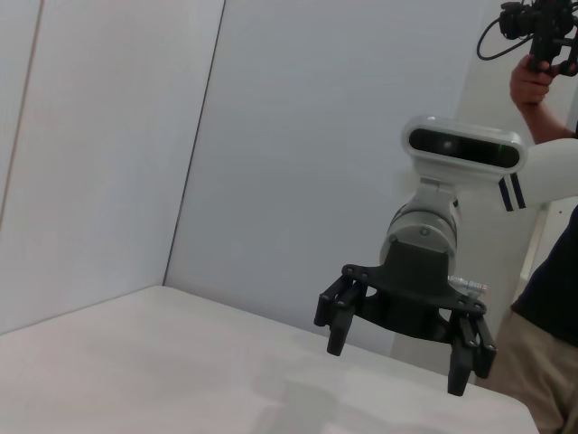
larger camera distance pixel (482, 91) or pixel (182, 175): pixel (482, 91)
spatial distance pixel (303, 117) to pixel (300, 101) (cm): 2.5
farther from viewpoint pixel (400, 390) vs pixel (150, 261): pixel (150, 261)
